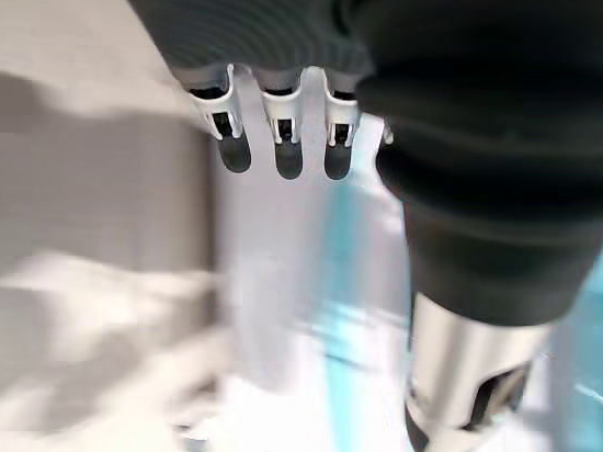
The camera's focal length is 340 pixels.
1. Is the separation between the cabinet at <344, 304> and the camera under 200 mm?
No.
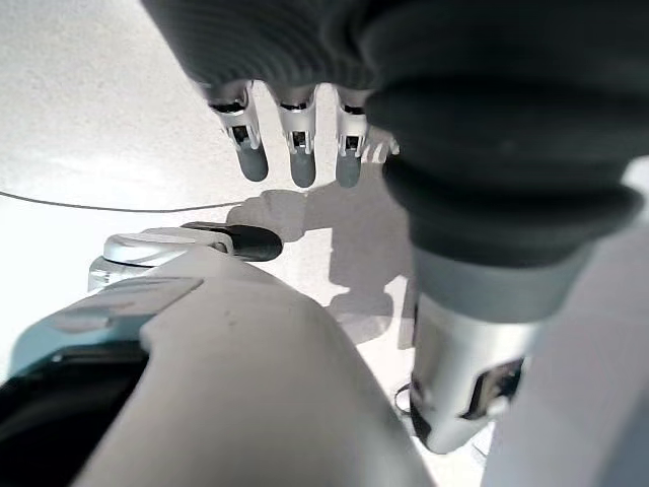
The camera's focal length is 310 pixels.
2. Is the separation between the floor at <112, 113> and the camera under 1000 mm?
Yes.
